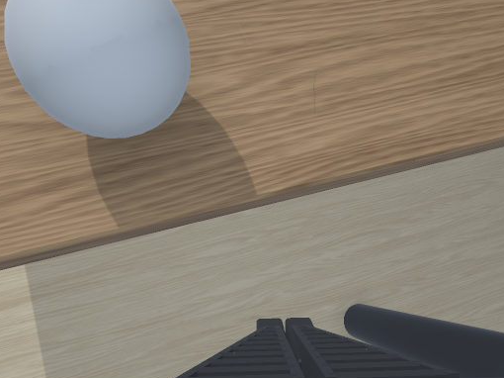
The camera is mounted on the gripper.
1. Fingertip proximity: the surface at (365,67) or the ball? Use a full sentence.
Of the ball and the surface at (365,67), the fingertips are closer to the ball.
